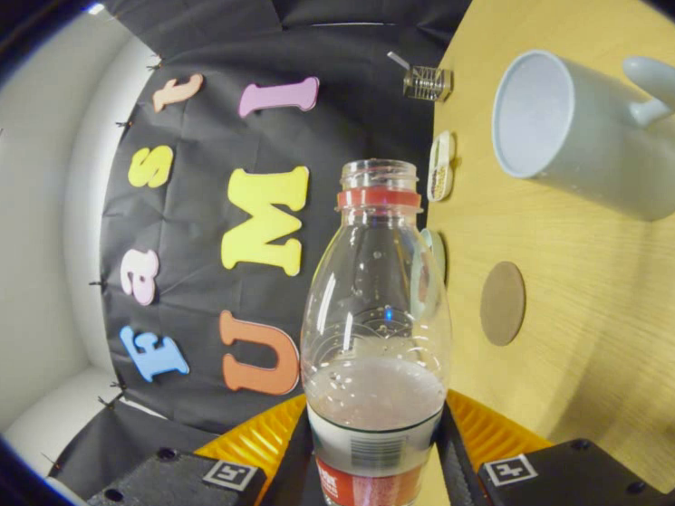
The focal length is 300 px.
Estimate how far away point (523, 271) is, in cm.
32.7
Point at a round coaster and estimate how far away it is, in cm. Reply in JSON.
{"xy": [501, 305], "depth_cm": 37.1}
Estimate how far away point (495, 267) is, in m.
0.399
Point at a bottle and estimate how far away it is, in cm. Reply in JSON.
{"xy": [376, 321], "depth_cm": 9.9}
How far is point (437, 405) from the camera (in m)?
0.105
